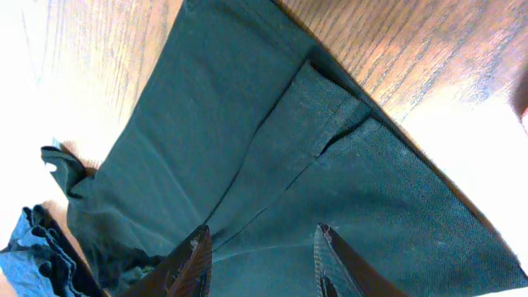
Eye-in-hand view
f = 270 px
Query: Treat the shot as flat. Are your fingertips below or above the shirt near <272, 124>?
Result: below
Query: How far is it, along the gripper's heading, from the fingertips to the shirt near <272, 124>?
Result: 12.9 centimeters
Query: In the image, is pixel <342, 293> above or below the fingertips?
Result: below
